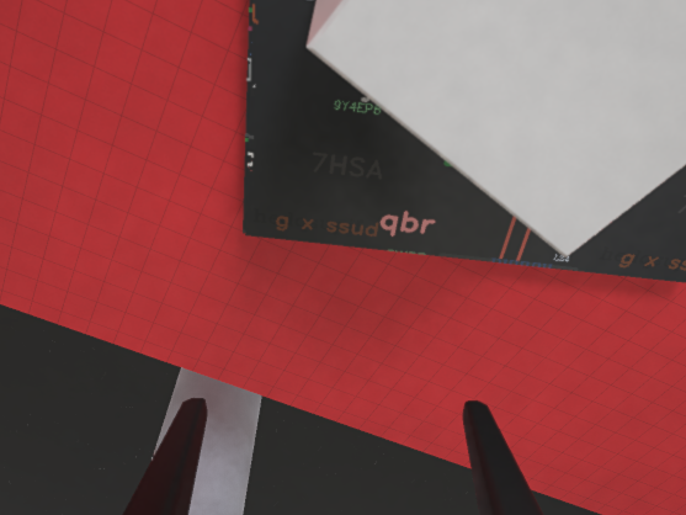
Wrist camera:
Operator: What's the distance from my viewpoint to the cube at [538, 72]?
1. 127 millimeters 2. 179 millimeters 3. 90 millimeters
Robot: 3
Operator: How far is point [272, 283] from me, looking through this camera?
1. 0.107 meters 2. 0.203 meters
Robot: 2
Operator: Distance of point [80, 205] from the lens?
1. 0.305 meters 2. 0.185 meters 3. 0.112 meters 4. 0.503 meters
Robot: 2
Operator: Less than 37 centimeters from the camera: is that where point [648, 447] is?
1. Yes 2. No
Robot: 1
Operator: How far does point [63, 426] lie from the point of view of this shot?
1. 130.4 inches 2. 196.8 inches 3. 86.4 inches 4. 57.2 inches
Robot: 4
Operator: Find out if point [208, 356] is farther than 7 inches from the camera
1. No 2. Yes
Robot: 2
